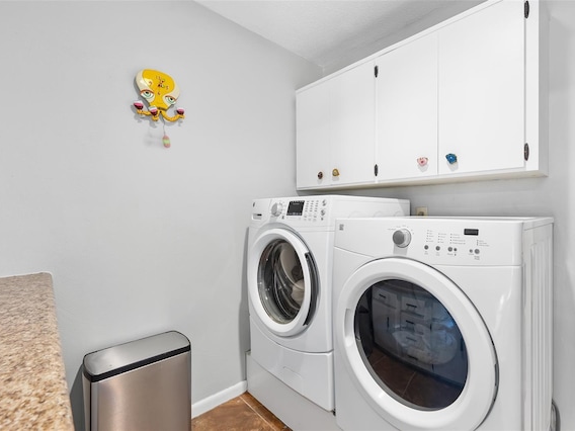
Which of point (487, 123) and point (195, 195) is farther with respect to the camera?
point (195, 195)

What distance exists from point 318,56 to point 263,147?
920 millimetres

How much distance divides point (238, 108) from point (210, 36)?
45 centimetres

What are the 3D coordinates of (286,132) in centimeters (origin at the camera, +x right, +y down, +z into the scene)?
(0, -65, 226)

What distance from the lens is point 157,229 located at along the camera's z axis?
166 centimetres

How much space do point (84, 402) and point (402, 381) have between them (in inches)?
55.0

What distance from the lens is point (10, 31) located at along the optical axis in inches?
50.5

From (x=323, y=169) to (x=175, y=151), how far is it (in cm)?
97

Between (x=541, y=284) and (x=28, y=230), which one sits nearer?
(x=541, y=284)

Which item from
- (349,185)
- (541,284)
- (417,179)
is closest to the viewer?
(541,284)

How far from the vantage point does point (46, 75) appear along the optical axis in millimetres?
1349

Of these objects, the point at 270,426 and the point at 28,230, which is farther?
the point at 270,426

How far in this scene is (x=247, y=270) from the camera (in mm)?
1801

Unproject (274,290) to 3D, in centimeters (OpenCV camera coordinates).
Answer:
(-8, 47, 181)

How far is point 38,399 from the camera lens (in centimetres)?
39

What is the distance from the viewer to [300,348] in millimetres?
1505

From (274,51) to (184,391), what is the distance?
7.45 feet

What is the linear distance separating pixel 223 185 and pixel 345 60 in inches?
56.9

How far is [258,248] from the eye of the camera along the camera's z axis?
1749 millimetres

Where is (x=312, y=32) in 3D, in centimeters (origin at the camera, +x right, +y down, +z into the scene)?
(18, -128, 202)

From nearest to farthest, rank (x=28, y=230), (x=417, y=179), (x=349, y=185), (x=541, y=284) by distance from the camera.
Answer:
(x=541, y=284) → (x=28, y=230) → (x=417, y=179) → (x=349, y=185)

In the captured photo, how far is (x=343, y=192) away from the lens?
2.36 metres

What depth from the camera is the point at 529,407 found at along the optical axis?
2.96ft
